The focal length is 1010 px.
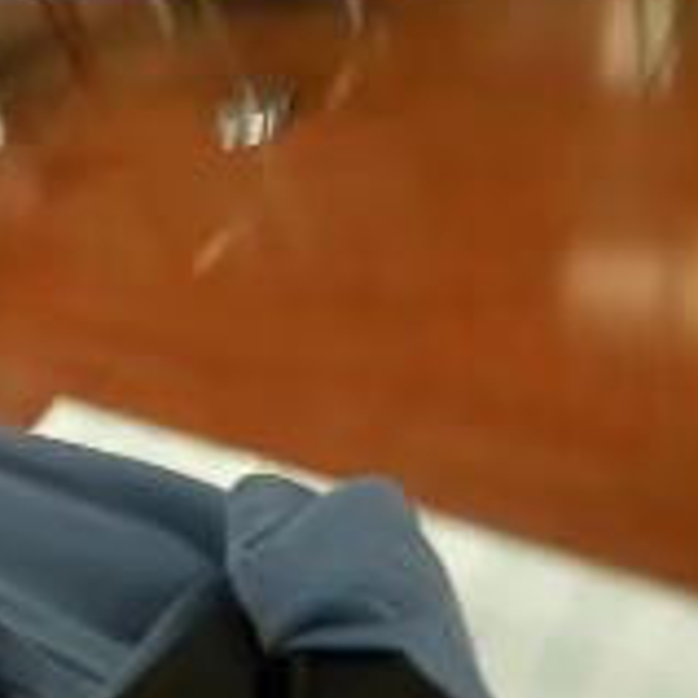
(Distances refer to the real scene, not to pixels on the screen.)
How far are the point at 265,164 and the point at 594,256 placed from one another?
0.450 meters

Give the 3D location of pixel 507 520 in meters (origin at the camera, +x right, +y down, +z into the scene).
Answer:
(0.119, 0.129, 0.763)

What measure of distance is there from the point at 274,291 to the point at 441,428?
280 mm

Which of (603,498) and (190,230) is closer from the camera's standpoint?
(603,498)

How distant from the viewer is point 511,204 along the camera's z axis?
3.321 feet

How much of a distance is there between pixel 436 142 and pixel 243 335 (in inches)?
12.35

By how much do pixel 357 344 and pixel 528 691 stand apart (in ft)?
1.242

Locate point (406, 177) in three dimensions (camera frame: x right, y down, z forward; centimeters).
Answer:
(6.0, -18.3, 110.1)

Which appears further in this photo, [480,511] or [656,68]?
[656,68]

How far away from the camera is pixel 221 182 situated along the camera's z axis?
121.7cm

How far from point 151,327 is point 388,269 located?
0.263 meters

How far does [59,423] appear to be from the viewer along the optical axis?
100.8cm

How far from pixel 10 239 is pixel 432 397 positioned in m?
0.690

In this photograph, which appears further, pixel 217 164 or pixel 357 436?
pixel 217 164

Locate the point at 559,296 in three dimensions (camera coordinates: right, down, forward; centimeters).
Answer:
(18.4, -4.6, 90.5)

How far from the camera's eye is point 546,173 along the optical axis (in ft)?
3.375

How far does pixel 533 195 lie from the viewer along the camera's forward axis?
39.83 inches

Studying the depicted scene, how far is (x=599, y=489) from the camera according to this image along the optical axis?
75.7cm

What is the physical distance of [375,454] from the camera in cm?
84.7

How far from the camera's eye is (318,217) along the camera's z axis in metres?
1.104

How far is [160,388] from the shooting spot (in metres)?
0.995
